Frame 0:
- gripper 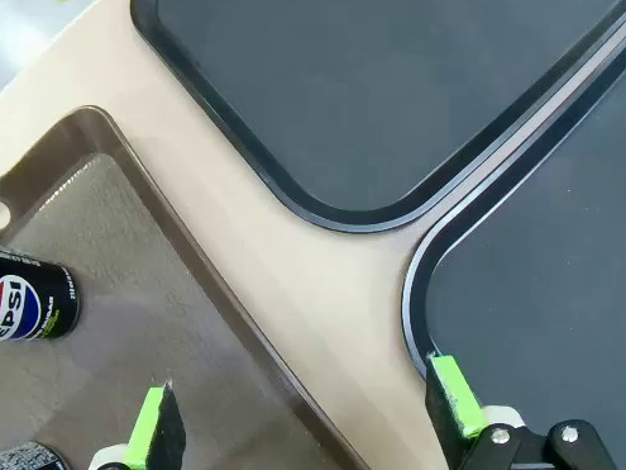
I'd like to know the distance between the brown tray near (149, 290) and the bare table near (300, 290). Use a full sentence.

Measured in 3D, the distance from the brown tray near (149, 290) to the bare table near (300, 290) is 8.7 cm.

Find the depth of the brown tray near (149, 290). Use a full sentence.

In camera coordinates, the brown tray near (149, 290) has a depth of 25.2 cm.

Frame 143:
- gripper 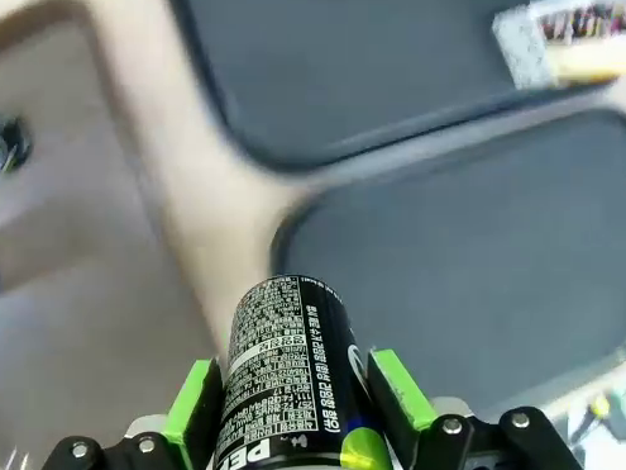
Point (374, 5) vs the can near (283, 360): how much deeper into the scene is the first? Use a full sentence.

Point (374, 5) is more remote from the camera than the can near (283, 360) by 14.6 cm.

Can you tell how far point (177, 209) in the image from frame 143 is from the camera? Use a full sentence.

The z-distance from the camera to point (177, 209) in the image from frame 143 is 30.9 cm.

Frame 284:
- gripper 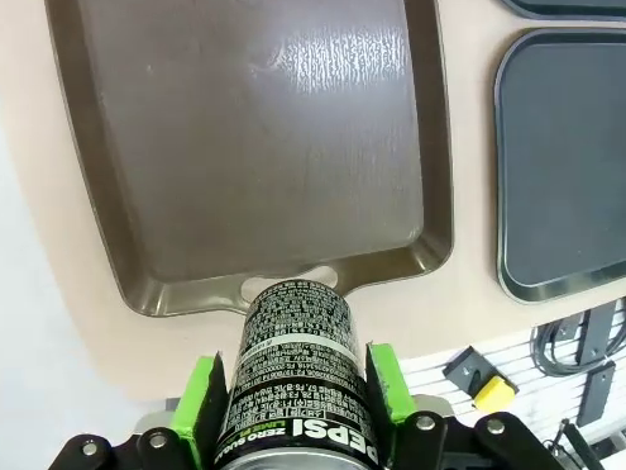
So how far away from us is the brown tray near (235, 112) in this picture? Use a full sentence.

The range from the camera to the brown tray near (235, 112) is 34.2 cm.

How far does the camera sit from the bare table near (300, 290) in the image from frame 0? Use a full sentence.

The camera is separated from the bare table near (300, 290) in the image from frame 0 by 24.6 cm.

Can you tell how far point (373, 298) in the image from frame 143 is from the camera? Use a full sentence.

The distance from the camera to point (373, 298) in the image from frame 143 is 34.0 cm.

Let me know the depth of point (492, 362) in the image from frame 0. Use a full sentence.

The picture puts point (492, 362) in the image from frame 0 at a depth of 23.0 cm.

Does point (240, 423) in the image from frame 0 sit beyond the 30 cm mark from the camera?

No.

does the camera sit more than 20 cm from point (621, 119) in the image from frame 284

Yes.

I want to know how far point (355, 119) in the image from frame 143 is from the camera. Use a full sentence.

The depth of point (355, 119) in the image from frame 143 is 30.2 cm.

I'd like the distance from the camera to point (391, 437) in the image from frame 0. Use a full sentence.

From the lens, point (391, 437) in the image from frame 0 is about 23.0 cm away.

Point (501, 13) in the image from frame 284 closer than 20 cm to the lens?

No.

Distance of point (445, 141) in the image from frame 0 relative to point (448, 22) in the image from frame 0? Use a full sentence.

distance from point (448, 22) in the image from frame 0 to point (445, 141) in the image from frame 0 is roughly 8.1 cm

